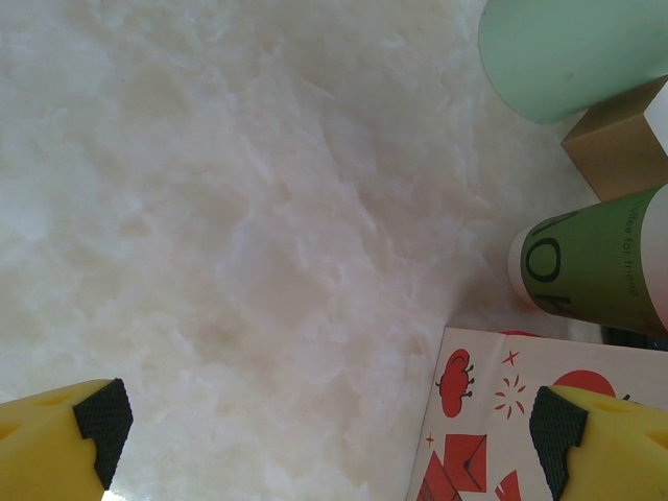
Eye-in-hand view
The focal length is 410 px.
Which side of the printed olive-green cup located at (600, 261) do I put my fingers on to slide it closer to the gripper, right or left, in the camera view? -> right
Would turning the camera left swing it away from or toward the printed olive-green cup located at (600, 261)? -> away from
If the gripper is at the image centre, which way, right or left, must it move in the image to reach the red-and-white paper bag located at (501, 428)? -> right
